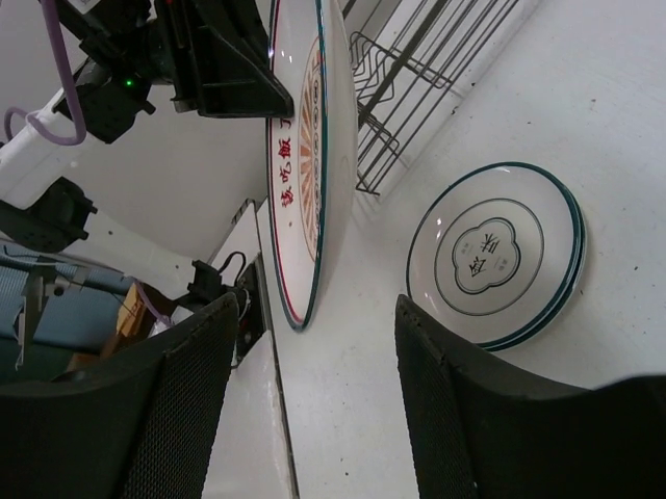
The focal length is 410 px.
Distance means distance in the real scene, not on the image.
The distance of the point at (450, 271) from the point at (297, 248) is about 20.2 cm.
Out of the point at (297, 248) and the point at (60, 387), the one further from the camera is the point at (297, 248).
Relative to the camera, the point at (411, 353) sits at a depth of 11.3 cm.
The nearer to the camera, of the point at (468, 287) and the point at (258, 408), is the point at (468, 287).
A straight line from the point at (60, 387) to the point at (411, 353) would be 8.2 cm long.
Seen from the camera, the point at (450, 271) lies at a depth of 41.9 cm.
